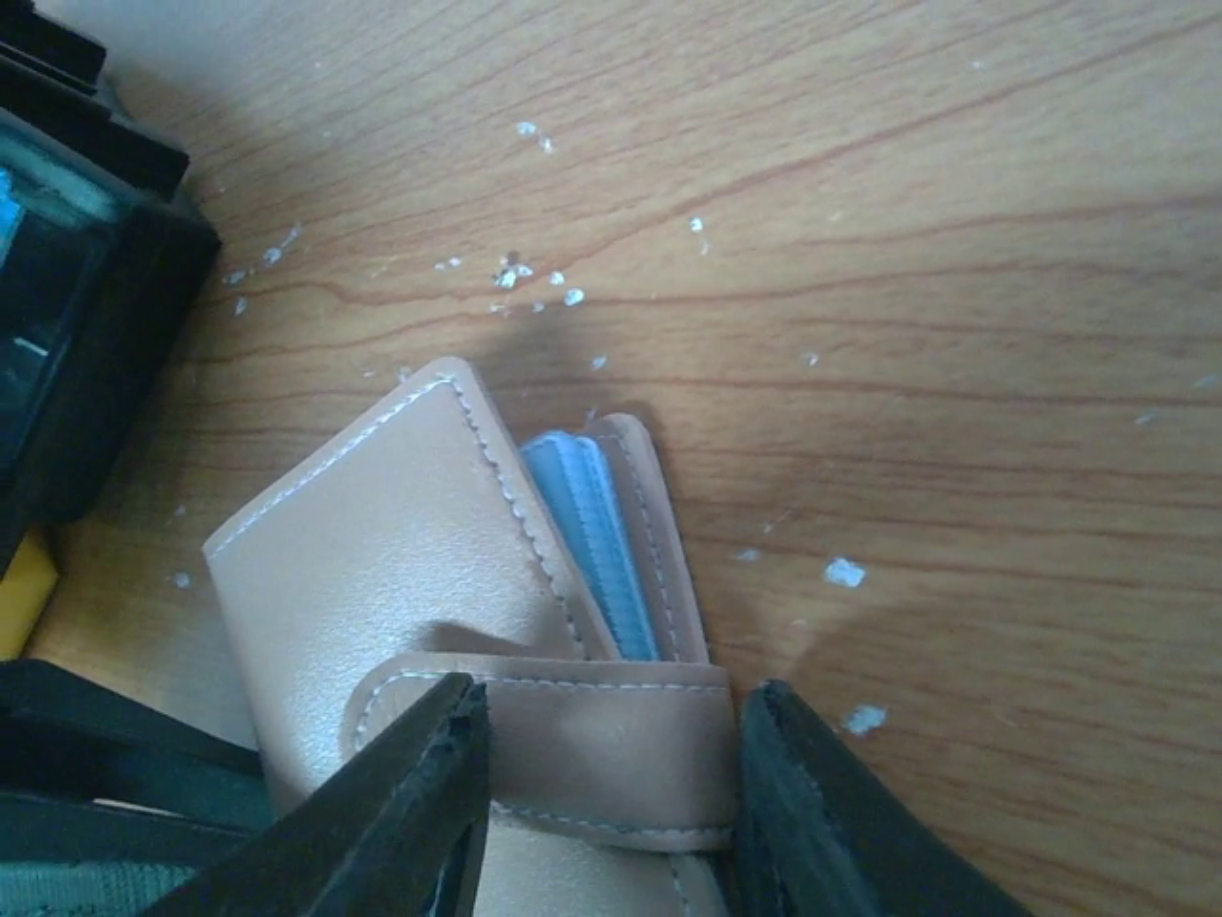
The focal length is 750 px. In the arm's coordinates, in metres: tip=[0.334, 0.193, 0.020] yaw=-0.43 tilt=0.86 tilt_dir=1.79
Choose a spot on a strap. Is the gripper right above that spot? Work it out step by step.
Strap: at (613, 753)
Going straight down, the gripper lands at: (621, 709)
Offset right in the image: about 0.003 m
Offset up in the image: about -0.004 m
Image right, in the arm's axes = (cos(yaw), sin(yaw)) = (cos(-0.43), sin(-0.43)) = (0.909, -0.417)
Image up, in the arm's axes = (-sin(yaw), cos(yaw)) = (0.417, 0.909)
Move = offset right * image right + offset up * image up = 0.003 * (0.909, -0.417) + (-0.004) * (0.417, 0.909) = (0.001, -0.005) m
Target = tip + move = (0.334, 0.193) + (0.001, -0.005) = (0.335, 0.188) m
Distance to move = sqrt(0.001^2 + (-0.005)^2) = 0.005 m
Lined up (within 0.02 m)? 0.005 < 0.02, so yes
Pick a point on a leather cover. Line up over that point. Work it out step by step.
Leather cover: at (409, 539)
Going straight down, the gripper lands at: (621, 709)
Offset right in the image: about -0.032 m
Offset up in the image: about 0.022 m
Image right, in the arm's axes = (cos(yaw), sin(yaw)) = (cos(-0.43), sin(-0.43)) = (0.909, -0.417)
Image up, in the arm's axes = (-sin(yaw), cos(yaw)) = (0.417, 0.909)
Move = offset right * image right + offset up * image up = -0.032 * (0.909, -0.417) + 0.022 * (0.417, 0.909) = (-0.020, 0.033) m
Target = tip + move = (0.334, 0.193) + (-0.020, 0.033) = (0.314, 0.226) m
Distance to move = sqrt((-0.020)^2 + 0.033^2) = 0.039 m
Already lined up (within 0.02 m)? 0.039 >= 0.02, so no
